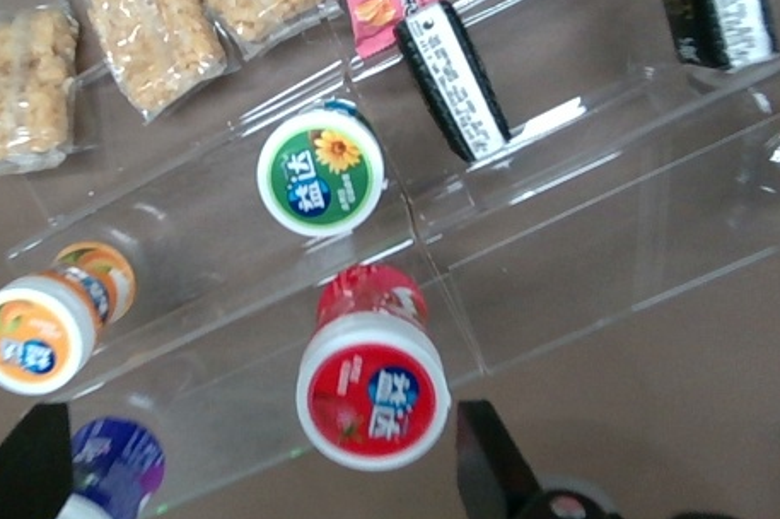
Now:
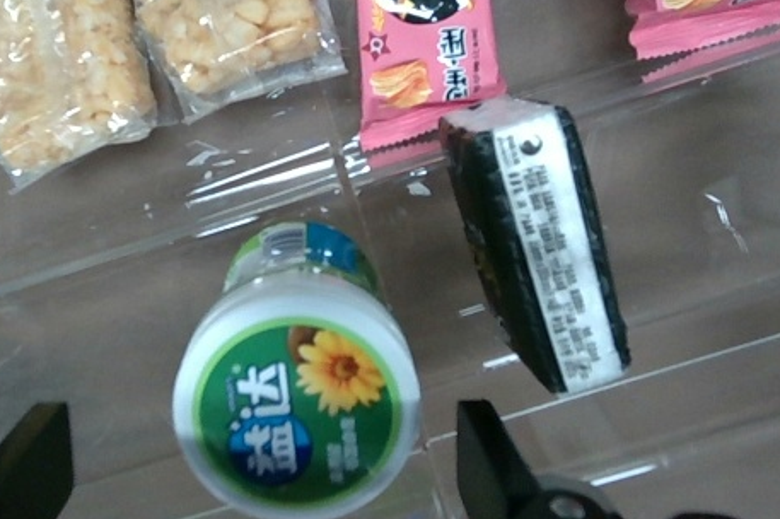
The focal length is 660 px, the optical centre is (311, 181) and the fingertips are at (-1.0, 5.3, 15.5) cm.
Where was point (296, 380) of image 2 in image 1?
[316, 158]
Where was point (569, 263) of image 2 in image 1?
[462, 86]
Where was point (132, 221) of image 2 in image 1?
[221, 134]
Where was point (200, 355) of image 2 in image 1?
[266, 154]
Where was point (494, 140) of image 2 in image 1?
[407, 24]
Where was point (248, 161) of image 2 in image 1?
[290, 82]
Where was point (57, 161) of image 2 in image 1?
[169, 100]
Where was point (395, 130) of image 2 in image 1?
[378, 42]
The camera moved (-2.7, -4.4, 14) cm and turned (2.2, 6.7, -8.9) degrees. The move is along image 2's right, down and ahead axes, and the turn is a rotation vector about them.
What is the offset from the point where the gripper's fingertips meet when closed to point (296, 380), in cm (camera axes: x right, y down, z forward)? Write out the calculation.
Match in image 1: (316, 158)
Lens distortion: small
Without the rotation = (316, 158) rotated by (-2.2, -6.7, 8.9) degrees = (240, 178)
Shift in y = 178 − 380 = -202 px
Pixels from centre = 178 − 181 = -3 px
Depth = (focal length × move down − pixels from centre × move ahead) ÷ shift = (660 × (-4.4) − (-3) × 14) ÷ (-202) = (-2904 − (-42)) ÷ (-202) = -2862 ÷ (-202) = 14.2 cm
Right of the camera = (x − centre x) × depth ÷ focal length = (296 − 311) × 14.2 ÷ 660 = -0.3 cm
Down from the camera = (y − centre y) × depth ÷ focal length = (380 − 181) × 14.2 ÷ 660 = 4.3 cm
From the fingertips = (right, down, depth) − fingertips = (-0.3, 4.3, 14.2) − (-1.0, 5.3, 15.5) = (0.7, -1.0, -1.3) cm
Would the fingertips close on that exact spot? maybe
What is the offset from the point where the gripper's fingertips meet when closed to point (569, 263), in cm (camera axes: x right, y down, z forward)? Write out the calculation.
Match in image 1: (462, 86)
Lens distortion: small
Without the rotation = (462, 86) rotated by (-2.2, -6.7, 8.9) degrees = (393, 131)
Shift in x = 393 − 569 = -176 px
Pixels from centre = 393 − 311 = 82 px
Depth = (focal length × move right − pixels from centre × move ahead) ÷ shift = (660 × (-2.7) − 82 × 14) ÷ (-176) = (-1782 − 1148) ÷ (-176) = -2930 ÷ (-176) = 16.6 cm
Right of the camera = (x − centre x) × depth ÷ focal length = (569 − 311) × 16.6 ÷ 660 = 6.5 cm
Down from the camera = (y − centre y) × depth ÷ focal length = (263 − 181) × 16.6 ÷ 660 = 2.1 cm
From the fingertips = (right, down, depth) − fingertips = (6.5, 2.1, 16.6) − (-1.0, 5.3, 15.5) = (7.5, -3.2, 1.1) cm
Would the fingertips close on that exact spot? no
